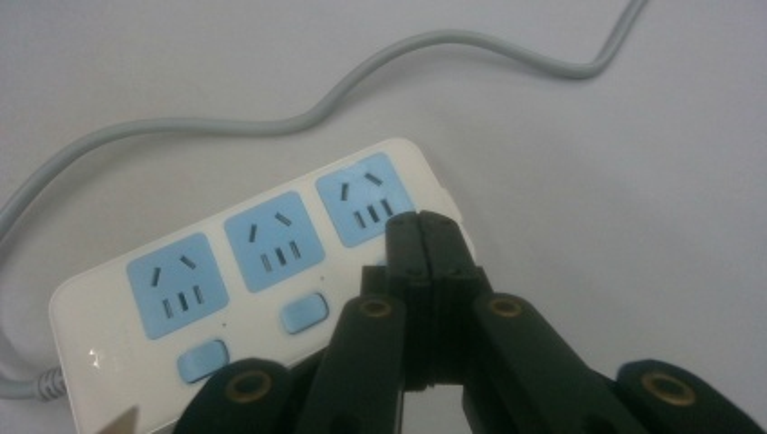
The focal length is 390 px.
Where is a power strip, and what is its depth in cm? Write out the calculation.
Pixel: (261, 272)
Opposite edges: (66, 378), (453, 201)
Apparent size = √((453 - 66)² + (378 - 201)²) = 426 px
True size ≈ 16.8 cm
Distance = focal length · true size / apparent size = 390 · 16.8 / 426 = 15.4 cm
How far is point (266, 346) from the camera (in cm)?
15.2
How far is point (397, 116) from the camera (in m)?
0.215
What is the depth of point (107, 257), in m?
0.191
